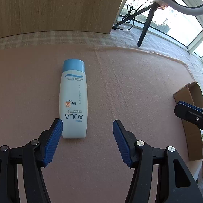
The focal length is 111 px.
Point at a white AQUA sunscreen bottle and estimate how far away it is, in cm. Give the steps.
Location: (73, 100)
Edges: (59, 98), (87, 98)
Size in the image = 87 − 59 = 28 px
Actual size ≈ 4.0 cm
Distance from the camera = focal length × actual size ÷ size in the image = 111 × 4.0 ÷ 28 = 15.9 cm
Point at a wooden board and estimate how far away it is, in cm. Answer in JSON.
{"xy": [36, 3], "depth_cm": 19.3}
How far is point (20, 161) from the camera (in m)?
0.056
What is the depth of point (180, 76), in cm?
33.3
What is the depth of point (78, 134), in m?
0.142
